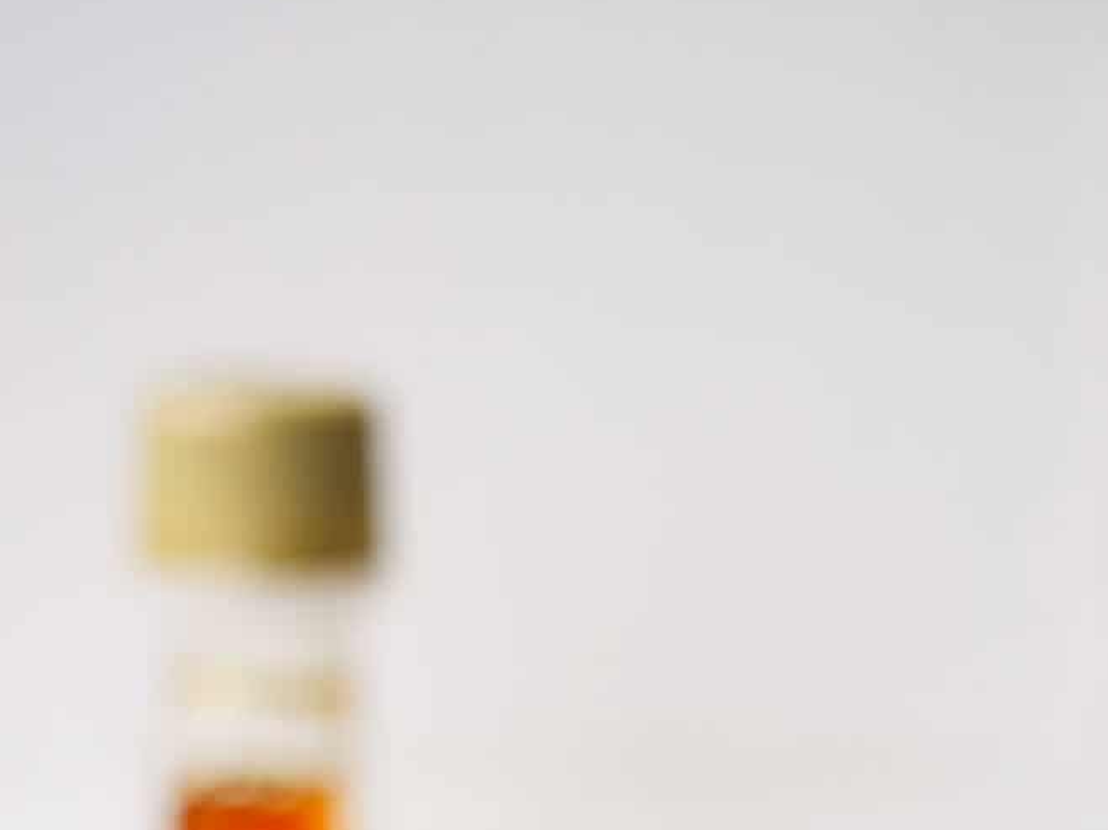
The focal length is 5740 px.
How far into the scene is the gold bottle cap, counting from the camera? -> It's about 28.7 in away.
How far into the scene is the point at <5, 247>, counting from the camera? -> It's about 33.8 in away.
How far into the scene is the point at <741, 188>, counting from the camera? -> It's about 32.9 in away.
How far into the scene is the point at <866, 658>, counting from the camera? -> It's about 33.6 in away.
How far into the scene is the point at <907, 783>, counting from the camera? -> It's about 33.8 in away.
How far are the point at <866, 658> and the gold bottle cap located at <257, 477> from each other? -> I get 5.8 in.
